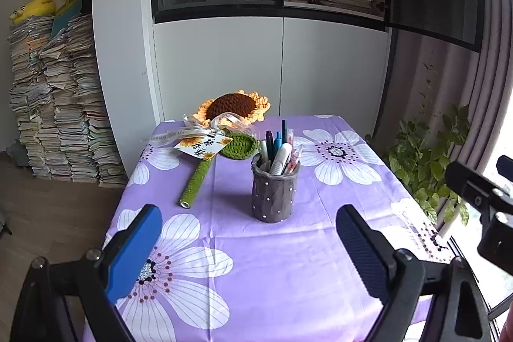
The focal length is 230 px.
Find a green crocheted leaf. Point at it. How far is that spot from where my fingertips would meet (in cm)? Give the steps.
Where the fingertips would meet: pixel (251, 203), depth ≈ 13.1 cm
Green crocheted leaf: pixel (240, 145), depth ≈ 51.9 cm
Forward = object depth - fingertip depth = 51.9 - 13.1 = 38.8 cm
Right of the fingertips ≈ -2.5 cm
Down from the fingertips ≈ -3.2 cm
Total distance = sqrt(forward^2 + right^2 + down^2) = sqrt(38.8^2 + (-2.5)^2 + (-3.2)^2) = 39.0 cm
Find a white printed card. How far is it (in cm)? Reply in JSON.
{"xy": [203, 147], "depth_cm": 49.1}
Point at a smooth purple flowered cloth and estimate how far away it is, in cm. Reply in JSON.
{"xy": [269, 273], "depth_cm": 27.4}
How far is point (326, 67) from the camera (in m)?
0.91
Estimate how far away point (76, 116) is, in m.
0.92
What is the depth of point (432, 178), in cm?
63.0
